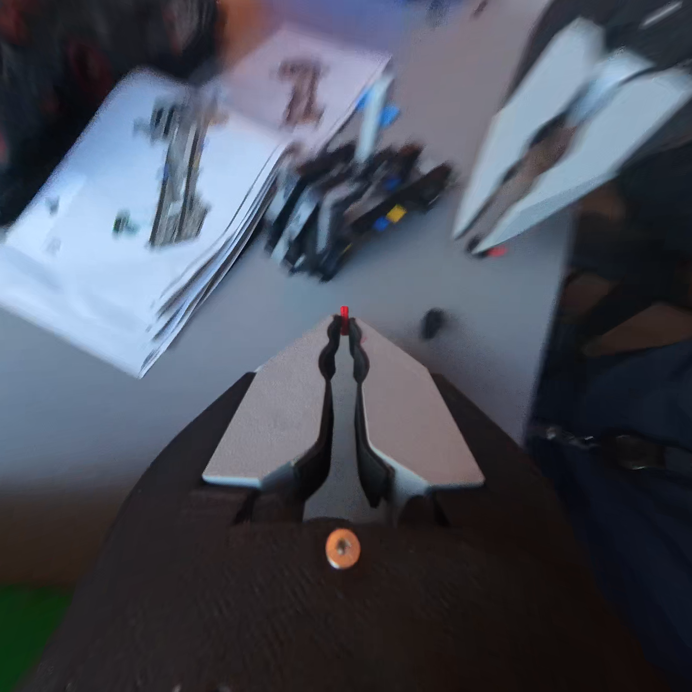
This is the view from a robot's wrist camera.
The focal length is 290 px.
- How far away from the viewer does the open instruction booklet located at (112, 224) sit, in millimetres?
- 191 millimetres
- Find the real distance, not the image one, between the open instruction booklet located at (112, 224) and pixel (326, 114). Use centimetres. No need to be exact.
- 21 centimetres
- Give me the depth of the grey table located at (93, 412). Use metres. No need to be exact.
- 0.16 metres
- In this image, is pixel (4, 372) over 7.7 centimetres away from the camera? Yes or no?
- yes
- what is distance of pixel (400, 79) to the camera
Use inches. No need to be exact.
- 12 inches
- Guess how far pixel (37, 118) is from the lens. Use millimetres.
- 188 millimetres
